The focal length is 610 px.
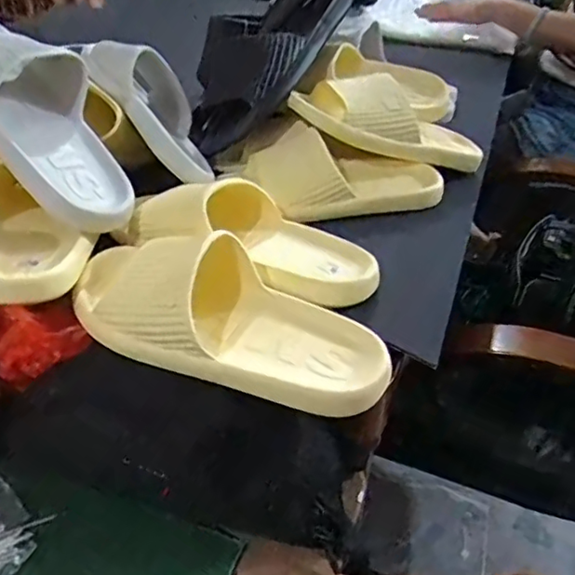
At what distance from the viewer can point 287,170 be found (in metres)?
0.672

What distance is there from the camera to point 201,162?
2.267 feet

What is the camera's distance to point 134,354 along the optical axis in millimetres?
464

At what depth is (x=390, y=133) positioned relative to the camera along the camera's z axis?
2.236 ft

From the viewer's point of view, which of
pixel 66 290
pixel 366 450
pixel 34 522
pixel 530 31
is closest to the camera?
pixel 34 522

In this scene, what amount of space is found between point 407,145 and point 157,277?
0.358 metres

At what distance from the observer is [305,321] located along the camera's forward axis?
0.481 meters

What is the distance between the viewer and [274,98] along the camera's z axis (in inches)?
26.73

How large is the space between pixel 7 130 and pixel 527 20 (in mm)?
905

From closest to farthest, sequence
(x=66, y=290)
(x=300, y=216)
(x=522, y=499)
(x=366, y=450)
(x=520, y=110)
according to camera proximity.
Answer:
(x=66, y=290) < (x=366, y=450) < (x=300, y=216) < (x=522, y=499) < (x=520, y=110)

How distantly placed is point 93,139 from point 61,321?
7.80 inches

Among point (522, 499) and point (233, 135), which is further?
point (522, 499)

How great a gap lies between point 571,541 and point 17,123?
4.323ft

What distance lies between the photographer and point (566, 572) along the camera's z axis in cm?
129.6

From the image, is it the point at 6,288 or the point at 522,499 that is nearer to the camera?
the point at 6,288

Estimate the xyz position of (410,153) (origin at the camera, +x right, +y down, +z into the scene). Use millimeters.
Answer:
(139, -151, 695)

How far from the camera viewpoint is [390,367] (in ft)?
1.437

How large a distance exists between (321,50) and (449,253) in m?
0.299

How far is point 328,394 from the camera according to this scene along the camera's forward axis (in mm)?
423

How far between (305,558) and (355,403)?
0.398ft

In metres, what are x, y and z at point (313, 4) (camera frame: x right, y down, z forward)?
(0.042, -0.463, 1.004)

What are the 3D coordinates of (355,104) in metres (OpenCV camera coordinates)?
(0.075, -0.200, 0.672)

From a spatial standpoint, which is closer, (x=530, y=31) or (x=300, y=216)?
(x=300, y=216)
